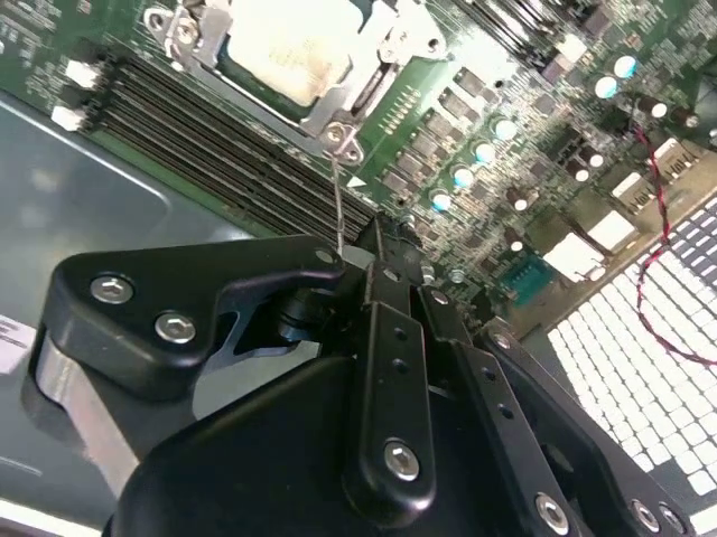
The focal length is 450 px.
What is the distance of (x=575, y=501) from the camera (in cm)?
8.5

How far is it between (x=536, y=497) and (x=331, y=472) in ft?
0.101

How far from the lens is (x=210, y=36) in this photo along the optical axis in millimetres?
169

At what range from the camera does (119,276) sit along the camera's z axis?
0.241ft

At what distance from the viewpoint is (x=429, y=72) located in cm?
18.1

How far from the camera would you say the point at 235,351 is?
9.9 centimetres

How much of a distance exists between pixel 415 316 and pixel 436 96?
109 millimetres

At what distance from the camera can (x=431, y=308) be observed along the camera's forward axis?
4.63 inches

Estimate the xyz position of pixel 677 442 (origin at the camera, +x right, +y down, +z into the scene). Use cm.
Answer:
(10.0, 5.5, 13.7)

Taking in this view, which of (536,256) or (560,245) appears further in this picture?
(536,256)

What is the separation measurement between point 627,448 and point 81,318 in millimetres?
166

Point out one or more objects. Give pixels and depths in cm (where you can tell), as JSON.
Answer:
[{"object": "thin wire locking lever", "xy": [337, 189]}, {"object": "silvery cpu cover", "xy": [342, 104], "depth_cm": 18.3}]

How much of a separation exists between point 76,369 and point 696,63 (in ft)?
0.763

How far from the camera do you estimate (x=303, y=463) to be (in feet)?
0.205

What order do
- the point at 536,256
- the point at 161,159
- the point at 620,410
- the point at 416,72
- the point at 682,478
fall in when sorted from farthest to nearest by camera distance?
the point at 536,256, the point at 161,159, the point at 416,72, the point at 620,410, the point at 682,478

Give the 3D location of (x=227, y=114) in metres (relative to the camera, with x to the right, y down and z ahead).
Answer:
(-0.055, -0.066, 0.191)

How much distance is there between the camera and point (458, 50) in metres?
0.176

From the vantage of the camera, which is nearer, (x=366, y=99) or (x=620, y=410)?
(x=620, y=410)
